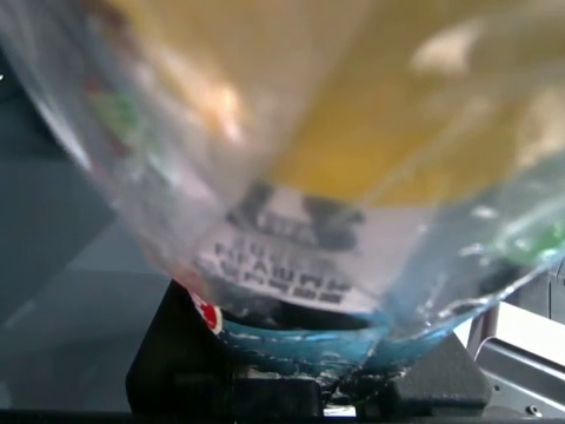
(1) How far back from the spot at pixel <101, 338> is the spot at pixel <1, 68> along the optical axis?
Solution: 8.5 cm
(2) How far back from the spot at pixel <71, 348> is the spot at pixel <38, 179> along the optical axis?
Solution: 6.0 cm
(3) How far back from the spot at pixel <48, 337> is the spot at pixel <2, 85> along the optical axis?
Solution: 9.9 cm
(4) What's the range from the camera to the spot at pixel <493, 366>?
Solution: 39.8 cm
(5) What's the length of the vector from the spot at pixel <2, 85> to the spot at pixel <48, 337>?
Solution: 22.5 cm
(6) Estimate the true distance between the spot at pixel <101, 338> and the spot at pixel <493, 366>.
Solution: 37.5 cm
